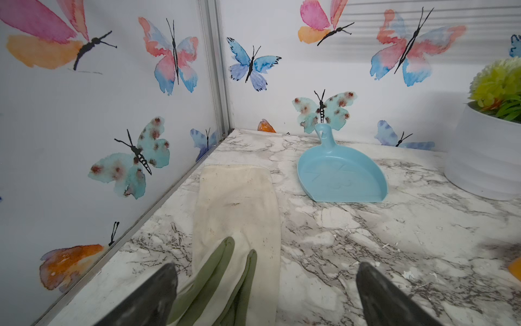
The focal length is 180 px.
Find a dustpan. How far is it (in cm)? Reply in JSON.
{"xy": [339, 174], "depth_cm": 33.5}
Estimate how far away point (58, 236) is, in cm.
23.0
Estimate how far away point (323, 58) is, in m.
0.411
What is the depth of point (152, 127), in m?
0.341
